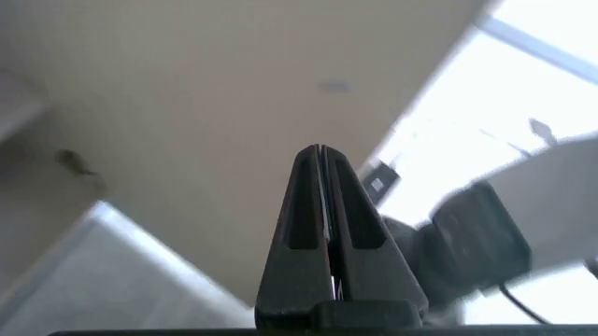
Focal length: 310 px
depth of the point at column 102, row 232 (centimetres) = 72.1
the point at column 239, row 128/the point at column 174, row 191 farther from lens = point at column 174, row 191
the point at column 40, row 63 depth (from camera) (centimetres) = 34.5
